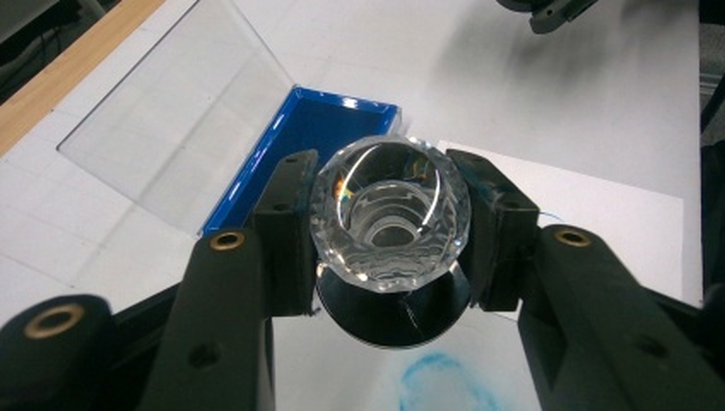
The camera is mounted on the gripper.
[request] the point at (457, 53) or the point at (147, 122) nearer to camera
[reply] point at (147, 122)
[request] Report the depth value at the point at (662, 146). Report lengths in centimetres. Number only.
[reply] 23.3
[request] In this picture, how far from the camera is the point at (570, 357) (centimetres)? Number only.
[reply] 6.1
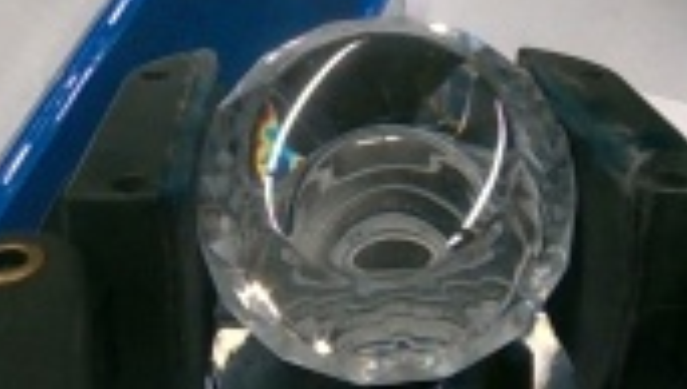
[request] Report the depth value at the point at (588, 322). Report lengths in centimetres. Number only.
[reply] 9.4
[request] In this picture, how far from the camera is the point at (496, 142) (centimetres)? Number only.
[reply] 10.1
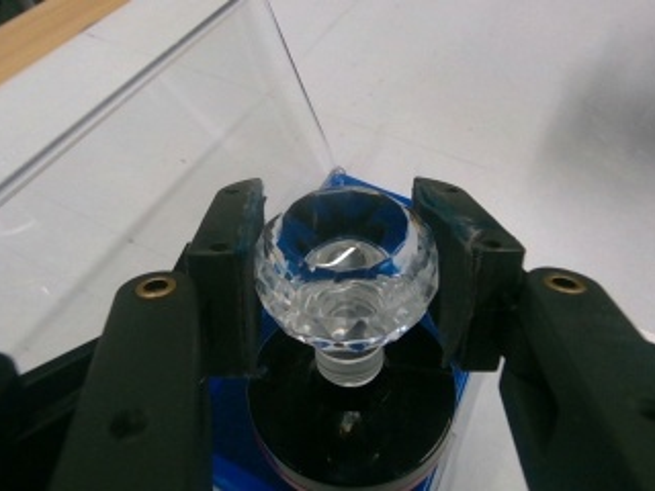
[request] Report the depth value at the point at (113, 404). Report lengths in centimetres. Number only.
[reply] 5.3
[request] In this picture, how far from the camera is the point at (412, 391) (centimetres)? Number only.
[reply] 10.7
